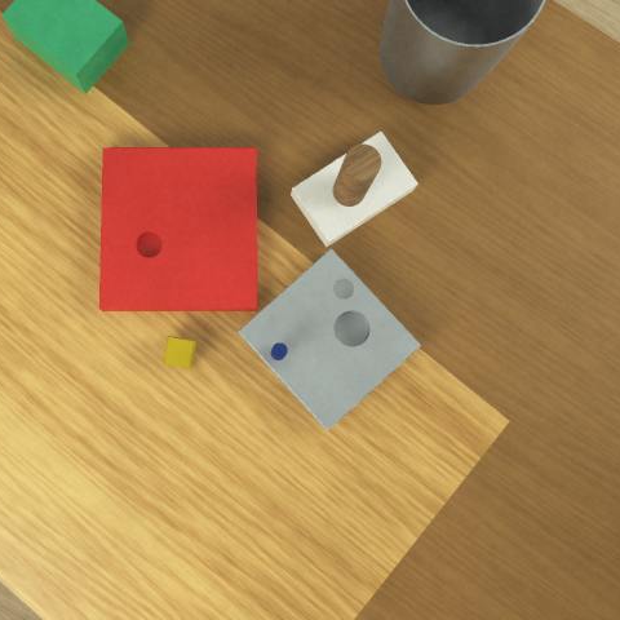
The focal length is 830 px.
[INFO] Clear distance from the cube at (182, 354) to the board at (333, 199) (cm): 11.8
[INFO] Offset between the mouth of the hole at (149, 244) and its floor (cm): 0.7
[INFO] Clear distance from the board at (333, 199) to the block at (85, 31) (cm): 16.8
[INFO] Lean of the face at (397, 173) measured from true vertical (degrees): 90
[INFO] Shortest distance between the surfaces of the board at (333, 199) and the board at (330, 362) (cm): 0.4
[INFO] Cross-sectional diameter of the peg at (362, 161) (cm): 2.4
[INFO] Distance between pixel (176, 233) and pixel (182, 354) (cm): 8.8
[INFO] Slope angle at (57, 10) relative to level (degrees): 0
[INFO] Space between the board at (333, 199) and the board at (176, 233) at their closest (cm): 2.5
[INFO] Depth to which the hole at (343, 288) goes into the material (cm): 0.4
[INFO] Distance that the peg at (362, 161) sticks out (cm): 6.9
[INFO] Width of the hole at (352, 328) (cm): 2.5
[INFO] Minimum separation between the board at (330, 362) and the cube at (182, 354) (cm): 3.1
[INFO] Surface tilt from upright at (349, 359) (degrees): 90
